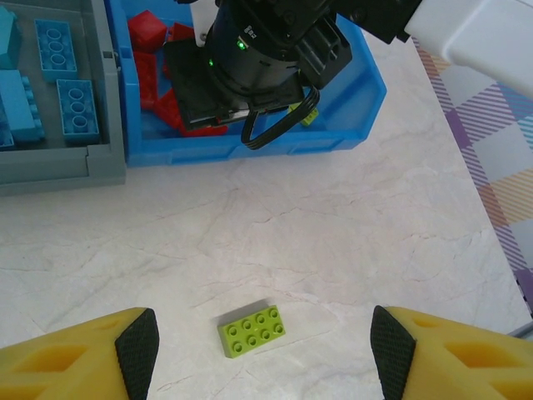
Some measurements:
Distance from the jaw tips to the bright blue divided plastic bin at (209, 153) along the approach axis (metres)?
0.271 metres
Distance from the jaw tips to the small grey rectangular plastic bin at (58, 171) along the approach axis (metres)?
0.191 metres
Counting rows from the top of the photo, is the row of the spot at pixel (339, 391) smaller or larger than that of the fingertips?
larger
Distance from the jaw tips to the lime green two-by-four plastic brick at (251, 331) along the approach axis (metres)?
0.170 metres
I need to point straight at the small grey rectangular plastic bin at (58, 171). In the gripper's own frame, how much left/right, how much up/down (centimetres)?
left: 17.2 centimetres, down: 2.6 centimetres
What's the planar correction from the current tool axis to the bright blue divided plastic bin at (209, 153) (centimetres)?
left: 5.6 centimetres, down: 3.6 centimetres
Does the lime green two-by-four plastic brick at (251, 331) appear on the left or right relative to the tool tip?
left
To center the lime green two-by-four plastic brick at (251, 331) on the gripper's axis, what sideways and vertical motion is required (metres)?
left: 0.010 metres, down: 0.190 metres
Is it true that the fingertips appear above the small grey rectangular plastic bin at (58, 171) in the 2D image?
no
